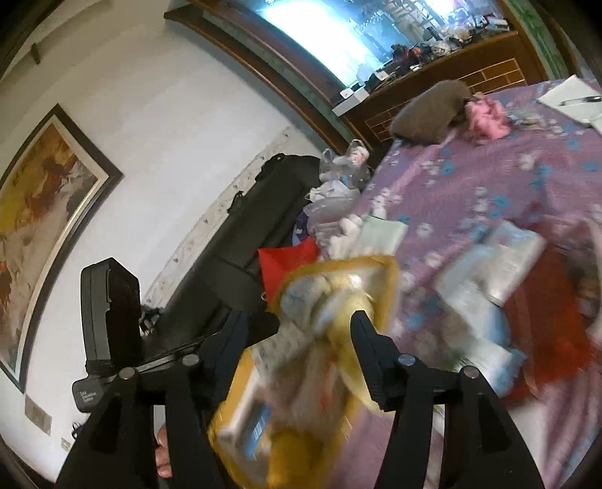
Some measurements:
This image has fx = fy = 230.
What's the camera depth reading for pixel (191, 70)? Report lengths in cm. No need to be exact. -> 117 centimetres
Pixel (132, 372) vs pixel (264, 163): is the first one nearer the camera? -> Yep
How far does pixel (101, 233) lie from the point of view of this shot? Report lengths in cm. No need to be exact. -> 98 centimetres
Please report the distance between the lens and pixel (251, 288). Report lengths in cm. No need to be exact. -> 110 centimetres
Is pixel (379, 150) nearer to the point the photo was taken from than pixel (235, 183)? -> Yep
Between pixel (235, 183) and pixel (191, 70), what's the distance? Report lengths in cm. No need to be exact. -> 101 centimetres
